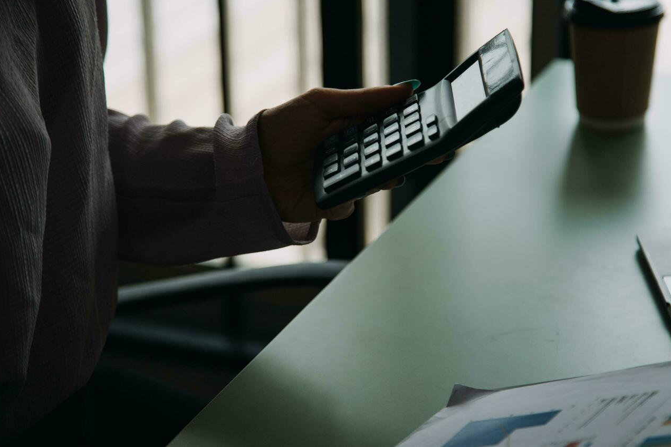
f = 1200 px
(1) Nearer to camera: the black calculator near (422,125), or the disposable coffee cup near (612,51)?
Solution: Should be the black calculator.
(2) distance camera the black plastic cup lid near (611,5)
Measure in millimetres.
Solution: Depth: 1094 millimetres.
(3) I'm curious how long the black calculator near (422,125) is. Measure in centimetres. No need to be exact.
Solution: Around 17 centimetres long.
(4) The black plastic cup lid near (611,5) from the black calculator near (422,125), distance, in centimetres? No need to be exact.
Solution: Estimated: 32 centimetres.
